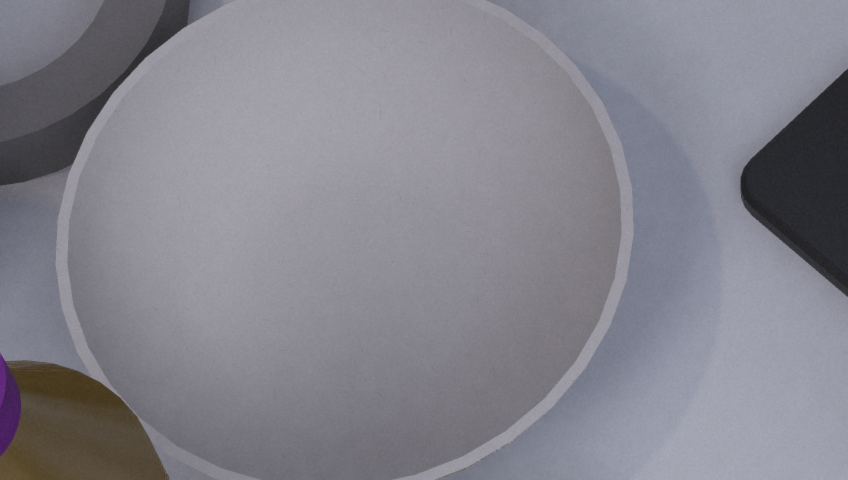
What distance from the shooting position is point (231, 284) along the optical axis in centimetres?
85.6

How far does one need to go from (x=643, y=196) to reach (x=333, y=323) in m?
0.089

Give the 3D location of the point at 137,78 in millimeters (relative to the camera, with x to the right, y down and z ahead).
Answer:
(-74, -42, 844)

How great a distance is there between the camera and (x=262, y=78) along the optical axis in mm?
863

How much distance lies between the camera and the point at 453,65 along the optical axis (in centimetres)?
85.7

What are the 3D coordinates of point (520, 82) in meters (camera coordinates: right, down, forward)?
(0.025, -0.041, 0.847)

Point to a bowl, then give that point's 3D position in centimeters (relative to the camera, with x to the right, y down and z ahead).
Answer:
[345, 237], at (-2.1, -0.1, 85.9)

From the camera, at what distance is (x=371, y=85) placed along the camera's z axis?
2.839ft

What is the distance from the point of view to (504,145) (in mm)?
855

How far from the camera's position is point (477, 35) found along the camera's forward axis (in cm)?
84.9

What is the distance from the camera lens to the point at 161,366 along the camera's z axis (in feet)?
2.738

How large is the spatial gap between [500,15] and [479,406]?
0.102 metres

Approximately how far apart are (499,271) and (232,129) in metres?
0.081

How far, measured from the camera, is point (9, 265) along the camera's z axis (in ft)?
2.856

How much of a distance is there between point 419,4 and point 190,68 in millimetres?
62

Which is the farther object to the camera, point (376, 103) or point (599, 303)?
point (376, 103)
